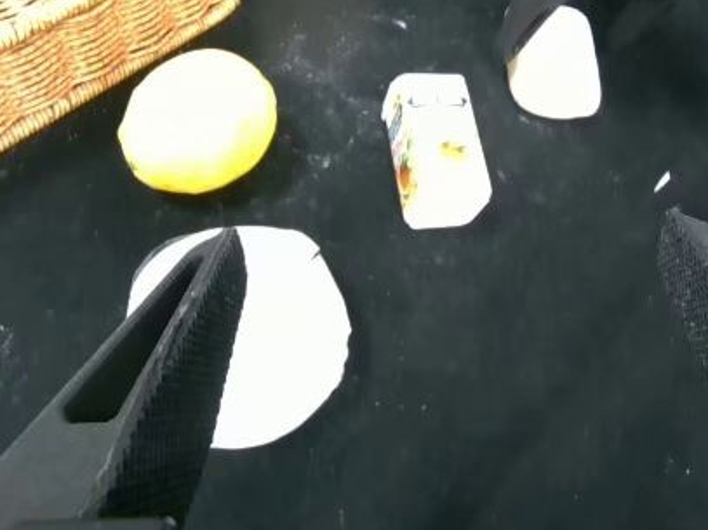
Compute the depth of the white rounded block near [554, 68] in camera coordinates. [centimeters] 36.9 centimeters
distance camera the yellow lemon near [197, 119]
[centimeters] 27.3 centimeters
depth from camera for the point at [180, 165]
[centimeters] 27.5 centimeters
